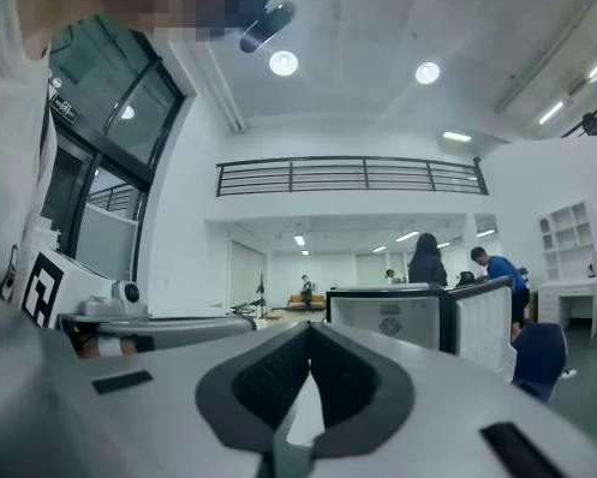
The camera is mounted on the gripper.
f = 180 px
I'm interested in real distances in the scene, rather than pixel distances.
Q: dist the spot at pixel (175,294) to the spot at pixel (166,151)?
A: approximately 227 centimeters
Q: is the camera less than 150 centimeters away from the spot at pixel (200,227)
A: no
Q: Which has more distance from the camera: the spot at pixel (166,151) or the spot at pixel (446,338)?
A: the spot at pixel (166,151)
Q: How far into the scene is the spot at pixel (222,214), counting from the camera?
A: approximately 336 centimeters
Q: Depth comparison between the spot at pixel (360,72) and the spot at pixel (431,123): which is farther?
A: the spot at pixel (431,123)
